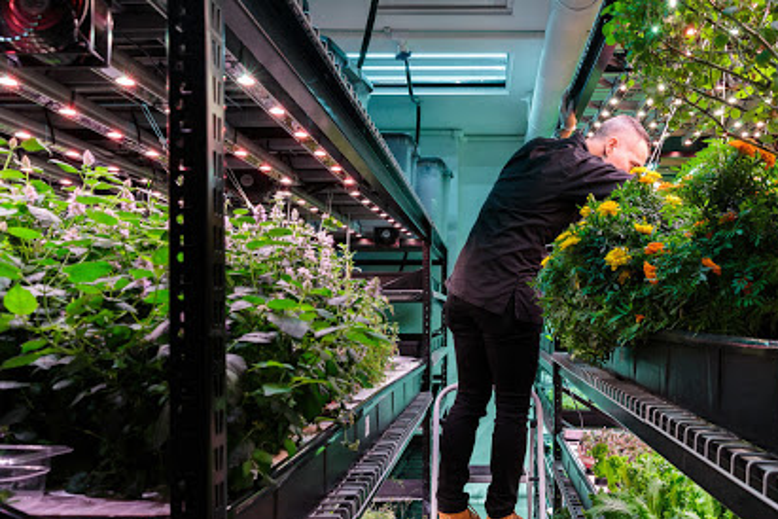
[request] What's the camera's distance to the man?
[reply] Around 9.8ft.
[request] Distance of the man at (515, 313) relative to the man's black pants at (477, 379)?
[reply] approx 1.2ft
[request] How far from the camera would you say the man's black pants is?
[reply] 10.5ft, roughly.
